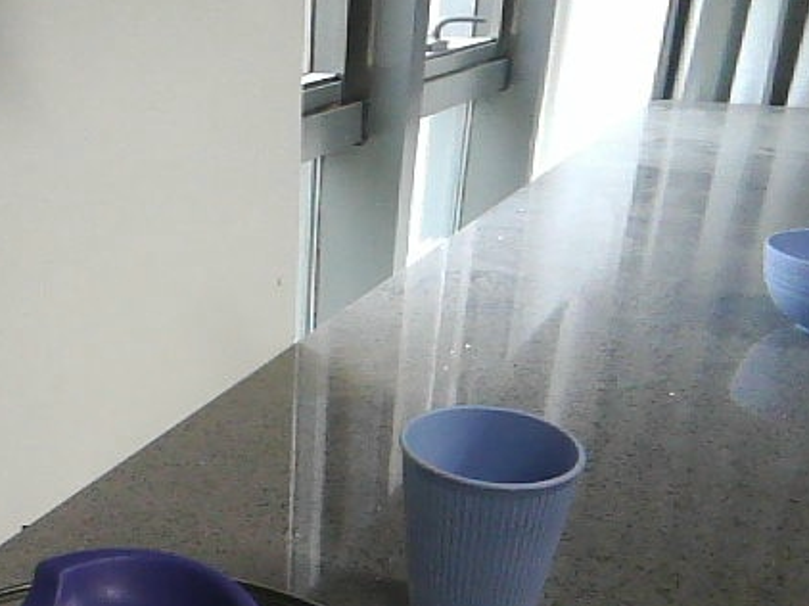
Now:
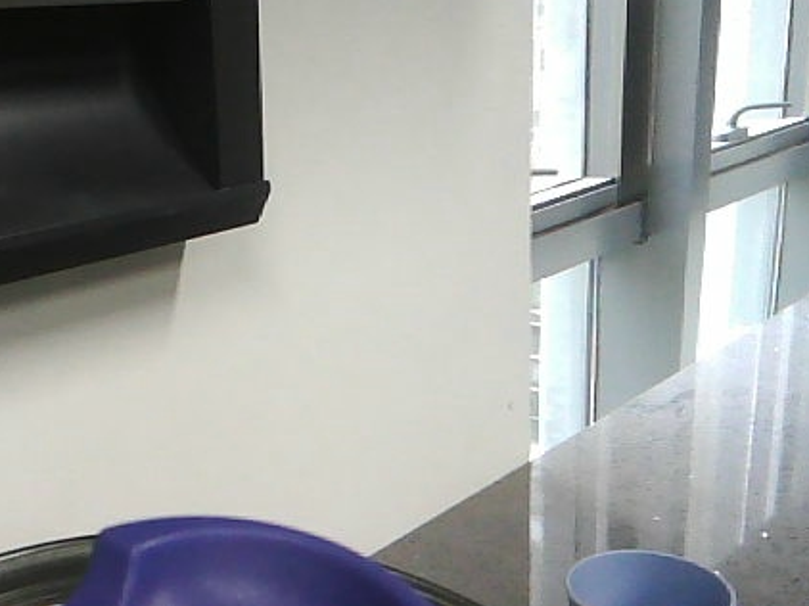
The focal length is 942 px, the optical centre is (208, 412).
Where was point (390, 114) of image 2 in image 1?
out of view
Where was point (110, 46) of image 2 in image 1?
out of view
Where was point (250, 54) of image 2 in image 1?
out of view
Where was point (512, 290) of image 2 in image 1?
[285, 149]
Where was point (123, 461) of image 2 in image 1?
out of view
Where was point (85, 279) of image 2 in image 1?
out of view
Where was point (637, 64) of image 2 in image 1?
out of view
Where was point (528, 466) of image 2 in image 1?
[295, 349]
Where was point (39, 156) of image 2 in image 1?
out of view
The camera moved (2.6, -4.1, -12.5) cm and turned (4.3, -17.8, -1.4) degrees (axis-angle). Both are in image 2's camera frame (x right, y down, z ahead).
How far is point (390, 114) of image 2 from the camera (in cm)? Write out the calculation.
In image 1: out of view, so can't triangulate
Depth by eye ~ 68.1 cm
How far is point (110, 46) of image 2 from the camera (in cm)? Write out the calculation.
In image 1: out of view, so can't triangulate
Depth by eye ~ 49.9 cm
